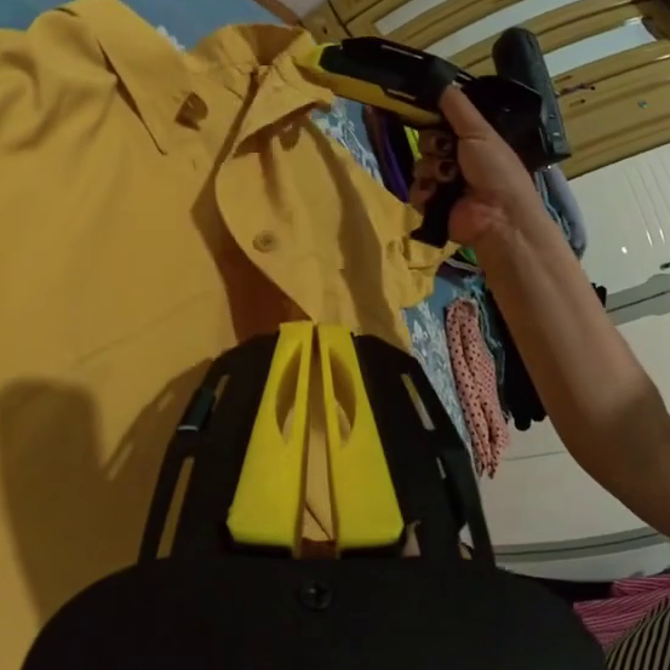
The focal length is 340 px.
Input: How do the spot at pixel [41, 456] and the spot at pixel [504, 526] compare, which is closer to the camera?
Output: the spot at pixel [41, 456]
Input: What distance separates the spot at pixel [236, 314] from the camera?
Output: approx. 27.9 centimetres
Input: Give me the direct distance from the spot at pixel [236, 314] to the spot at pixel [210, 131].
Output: approx. 19.8 centimetres
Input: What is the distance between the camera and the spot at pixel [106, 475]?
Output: approx. 16.4 centimetres
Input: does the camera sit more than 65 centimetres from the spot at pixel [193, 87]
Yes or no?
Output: no
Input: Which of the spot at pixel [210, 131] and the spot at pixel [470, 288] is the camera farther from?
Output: the spot at pixel [470, 288]
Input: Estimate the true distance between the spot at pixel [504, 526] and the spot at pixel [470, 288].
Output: approx. 153.0 centimetres
